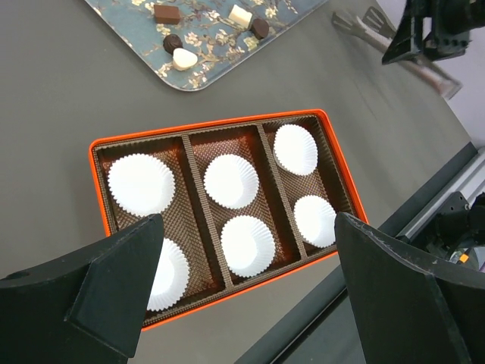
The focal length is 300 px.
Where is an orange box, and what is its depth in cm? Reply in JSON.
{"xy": [194, 219], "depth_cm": 36.6}
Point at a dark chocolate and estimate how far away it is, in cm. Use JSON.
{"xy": [260, 26], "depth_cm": 48.6}
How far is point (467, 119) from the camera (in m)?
0.682
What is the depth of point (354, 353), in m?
0.402
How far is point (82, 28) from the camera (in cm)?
39.3
